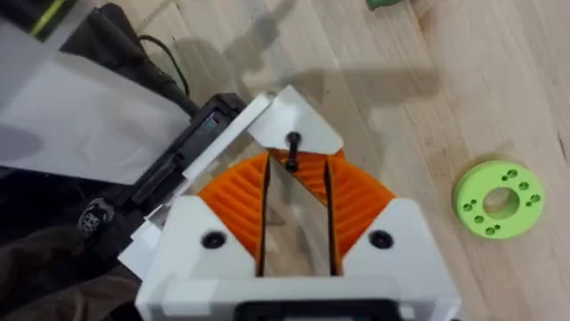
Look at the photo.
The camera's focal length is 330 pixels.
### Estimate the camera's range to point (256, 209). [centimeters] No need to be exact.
13

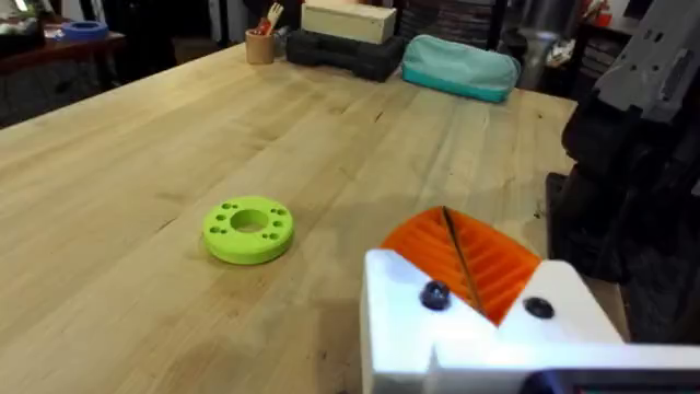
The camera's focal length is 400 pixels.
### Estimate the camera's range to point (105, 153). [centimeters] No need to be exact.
51

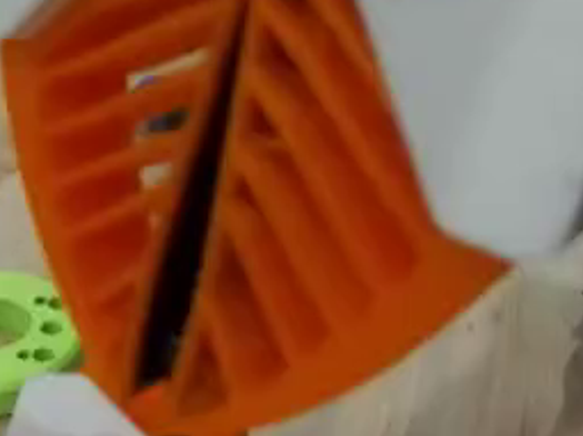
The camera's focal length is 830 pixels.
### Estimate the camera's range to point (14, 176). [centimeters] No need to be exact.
54

